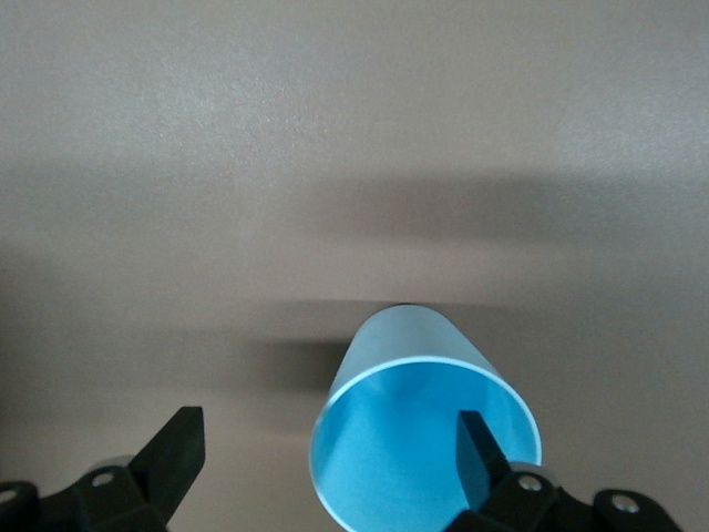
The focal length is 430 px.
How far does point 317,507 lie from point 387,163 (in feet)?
0.651

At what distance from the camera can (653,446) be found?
0.763 feet

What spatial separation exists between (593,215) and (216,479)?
0.248 meters

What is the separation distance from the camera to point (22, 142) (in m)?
0.204

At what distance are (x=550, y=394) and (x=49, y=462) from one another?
287mm

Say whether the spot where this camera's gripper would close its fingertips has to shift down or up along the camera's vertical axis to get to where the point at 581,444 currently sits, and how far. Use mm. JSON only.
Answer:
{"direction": "down", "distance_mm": 33}

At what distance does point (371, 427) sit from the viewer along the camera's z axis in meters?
0.201

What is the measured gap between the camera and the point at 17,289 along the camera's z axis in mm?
223

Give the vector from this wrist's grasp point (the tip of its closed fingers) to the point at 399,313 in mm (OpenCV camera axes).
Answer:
(30, -42, 38)

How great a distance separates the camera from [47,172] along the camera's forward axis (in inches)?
8.15

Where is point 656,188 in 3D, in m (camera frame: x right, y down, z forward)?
(0.140, -0.038, 0.199)

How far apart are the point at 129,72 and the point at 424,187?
146mm

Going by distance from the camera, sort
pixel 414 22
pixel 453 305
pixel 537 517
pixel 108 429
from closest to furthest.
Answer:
pixel 537 517
pixel 414 22
pixel 453 305
pixel 108 429

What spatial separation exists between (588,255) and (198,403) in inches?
8.58

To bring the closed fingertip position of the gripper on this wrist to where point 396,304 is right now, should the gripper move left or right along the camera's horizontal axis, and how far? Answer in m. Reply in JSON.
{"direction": "right", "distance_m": 0.030}

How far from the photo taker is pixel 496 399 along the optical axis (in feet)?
0.567

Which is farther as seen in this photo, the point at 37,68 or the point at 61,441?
the point at 61,441

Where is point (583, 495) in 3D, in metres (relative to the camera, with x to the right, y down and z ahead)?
(0.128, 0.128, 0.242)

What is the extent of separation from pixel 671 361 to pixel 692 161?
101 millimetres

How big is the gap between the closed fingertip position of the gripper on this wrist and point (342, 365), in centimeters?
2.6

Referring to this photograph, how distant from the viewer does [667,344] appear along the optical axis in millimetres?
218

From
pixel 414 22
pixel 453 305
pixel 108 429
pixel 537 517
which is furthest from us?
pixel 108 429

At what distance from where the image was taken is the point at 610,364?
0.222 metres

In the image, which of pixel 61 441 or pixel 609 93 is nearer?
pixel 609 93

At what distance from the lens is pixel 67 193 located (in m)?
0.209

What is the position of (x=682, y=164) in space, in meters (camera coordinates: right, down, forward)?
(0.150, -0.049, 0.196)
